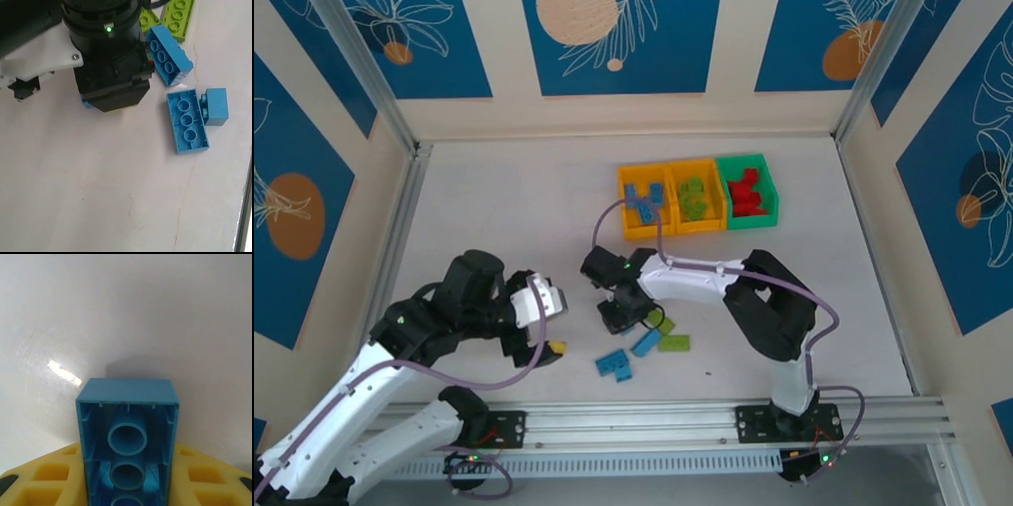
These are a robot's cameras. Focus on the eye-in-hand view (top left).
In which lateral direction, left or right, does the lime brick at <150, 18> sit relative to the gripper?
Right

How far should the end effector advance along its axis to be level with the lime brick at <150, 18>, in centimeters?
28.8 cm

